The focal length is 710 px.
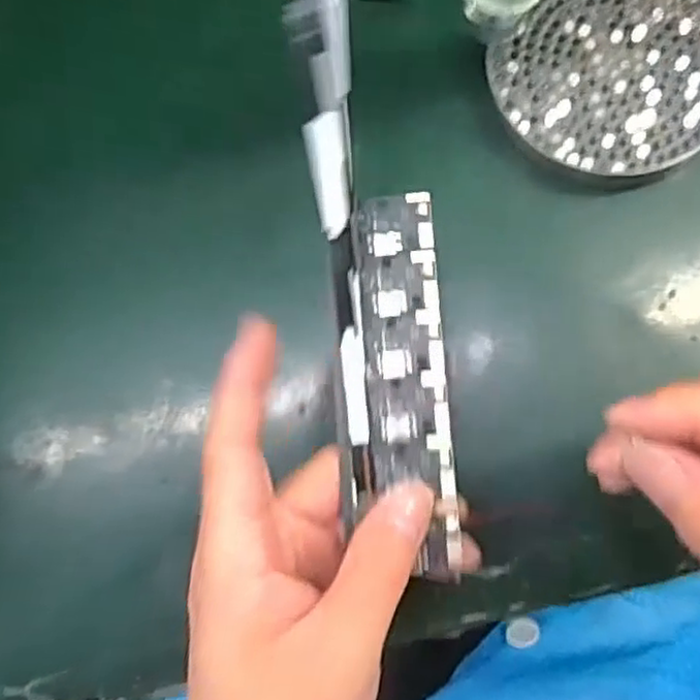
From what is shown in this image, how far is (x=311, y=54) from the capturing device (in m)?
0.21

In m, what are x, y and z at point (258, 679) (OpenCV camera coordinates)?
(-0.025, 0.099, 0.233)

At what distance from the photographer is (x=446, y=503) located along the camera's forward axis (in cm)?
24.8

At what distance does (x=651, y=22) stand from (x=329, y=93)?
18.0 cm

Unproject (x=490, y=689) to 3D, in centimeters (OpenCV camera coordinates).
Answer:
(8.5, 19.2, 42.2)

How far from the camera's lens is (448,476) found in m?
0.25

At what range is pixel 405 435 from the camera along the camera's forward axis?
0.25m

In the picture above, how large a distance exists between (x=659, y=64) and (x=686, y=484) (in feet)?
0.67

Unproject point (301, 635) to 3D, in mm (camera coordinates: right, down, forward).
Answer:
(-12, 86, 231)

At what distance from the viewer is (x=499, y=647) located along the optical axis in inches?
17.15

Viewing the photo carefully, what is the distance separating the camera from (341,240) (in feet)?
0.78

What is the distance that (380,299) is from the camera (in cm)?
25.7

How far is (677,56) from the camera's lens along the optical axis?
0.977ft

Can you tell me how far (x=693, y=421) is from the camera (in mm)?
185

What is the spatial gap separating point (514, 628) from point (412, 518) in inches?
9.50
